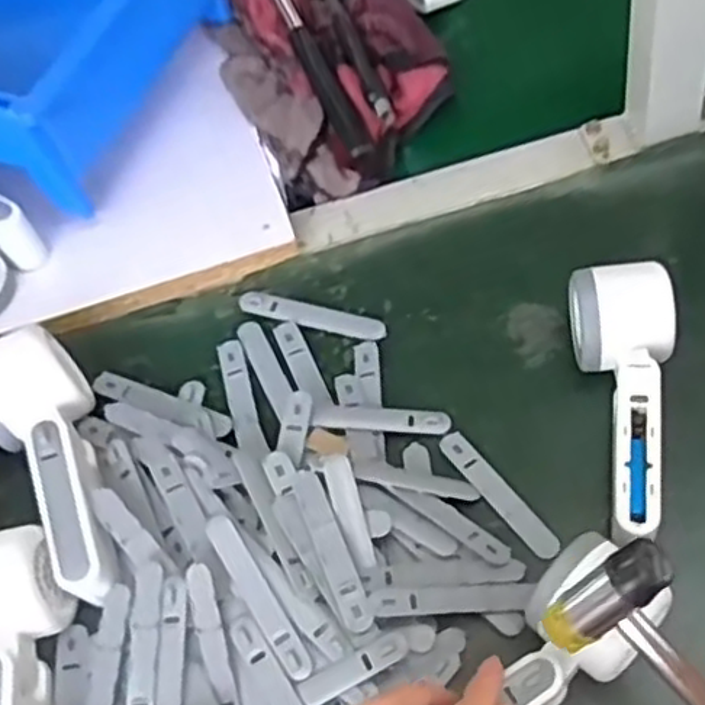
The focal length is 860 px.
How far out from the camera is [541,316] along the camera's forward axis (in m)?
0.534

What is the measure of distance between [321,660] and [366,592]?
0.134 ft

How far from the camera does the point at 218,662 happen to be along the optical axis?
0.438 meters

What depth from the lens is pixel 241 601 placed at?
44.6 centimetres

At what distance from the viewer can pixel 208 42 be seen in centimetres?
71.5

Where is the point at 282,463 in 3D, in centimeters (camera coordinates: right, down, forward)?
(-3.6, 6.3, 48.4)

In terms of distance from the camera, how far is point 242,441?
1.719 ft

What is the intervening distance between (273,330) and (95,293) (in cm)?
11.1

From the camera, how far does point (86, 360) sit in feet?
1.916

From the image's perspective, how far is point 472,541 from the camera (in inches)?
17.85

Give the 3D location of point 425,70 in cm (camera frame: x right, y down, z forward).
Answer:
(5.7, -19.3, 64.9)

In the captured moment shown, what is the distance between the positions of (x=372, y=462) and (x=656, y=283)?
0.190 m

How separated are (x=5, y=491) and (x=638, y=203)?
0.429 meters

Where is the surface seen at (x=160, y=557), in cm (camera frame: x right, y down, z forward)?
(-9.8, 11.0, 46.8)

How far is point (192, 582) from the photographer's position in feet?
1.494

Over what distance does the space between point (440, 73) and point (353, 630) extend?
40.4cm

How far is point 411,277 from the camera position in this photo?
1.879 feet
